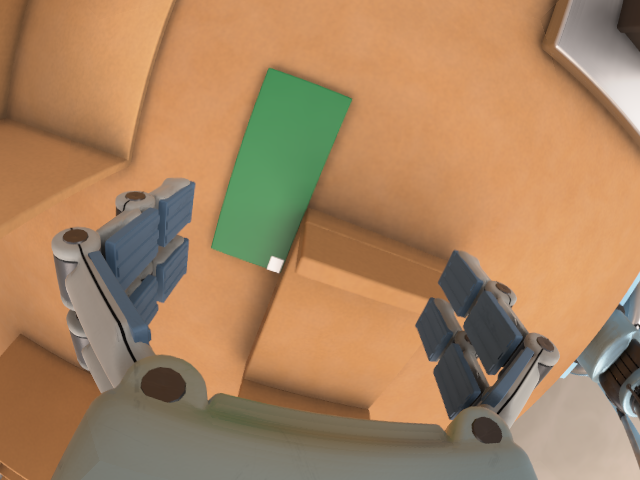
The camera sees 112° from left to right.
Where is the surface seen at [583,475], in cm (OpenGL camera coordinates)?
(149.5, -133.6, -106.2)

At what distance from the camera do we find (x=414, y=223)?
16.08 inches

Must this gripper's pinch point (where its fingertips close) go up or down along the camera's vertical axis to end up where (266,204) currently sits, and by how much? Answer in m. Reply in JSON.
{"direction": "up", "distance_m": 0.053}

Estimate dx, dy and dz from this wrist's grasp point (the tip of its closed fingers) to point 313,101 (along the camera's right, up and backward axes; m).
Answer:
(-0.006, 0.162, -0.189)

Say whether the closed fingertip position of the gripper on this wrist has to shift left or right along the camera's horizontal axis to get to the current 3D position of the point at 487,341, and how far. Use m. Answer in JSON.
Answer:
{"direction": "right", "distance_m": 0.062}

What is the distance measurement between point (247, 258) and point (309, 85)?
23.0cm

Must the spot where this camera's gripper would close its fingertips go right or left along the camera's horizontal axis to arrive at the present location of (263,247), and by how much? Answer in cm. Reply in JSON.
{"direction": "left", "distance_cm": 7.1}

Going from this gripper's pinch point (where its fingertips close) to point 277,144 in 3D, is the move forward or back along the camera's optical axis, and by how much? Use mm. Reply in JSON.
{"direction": "forward", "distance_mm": 210}

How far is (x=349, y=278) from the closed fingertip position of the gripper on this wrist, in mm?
148

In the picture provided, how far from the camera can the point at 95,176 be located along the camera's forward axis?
0.967ft

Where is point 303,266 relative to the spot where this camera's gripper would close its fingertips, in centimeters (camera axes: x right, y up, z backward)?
(-1.3, -1.3, -13.8)

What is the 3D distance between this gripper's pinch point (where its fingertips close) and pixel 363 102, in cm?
26.1

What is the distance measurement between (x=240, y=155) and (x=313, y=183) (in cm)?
9.2

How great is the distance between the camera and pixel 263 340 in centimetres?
43.0

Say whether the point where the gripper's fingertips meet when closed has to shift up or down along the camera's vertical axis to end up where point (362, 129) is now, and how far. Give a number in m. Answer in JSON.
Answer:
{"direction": "up", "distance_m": 0.137}

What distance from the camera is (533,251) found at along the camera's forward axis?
42.6cm

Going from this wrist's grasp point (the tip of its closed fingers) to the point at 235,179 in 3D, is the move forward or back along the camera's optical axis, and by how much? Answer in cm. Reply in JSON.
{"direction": "forward", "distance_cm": 22.7}

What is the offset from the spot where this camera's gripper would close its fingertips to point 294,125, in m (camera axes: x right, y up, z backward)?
(-0.027, 0.138, -0.200)

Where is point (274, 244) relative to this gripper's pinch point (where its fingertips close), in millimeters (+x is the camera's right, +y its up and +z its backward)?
(-56, 4, -264)
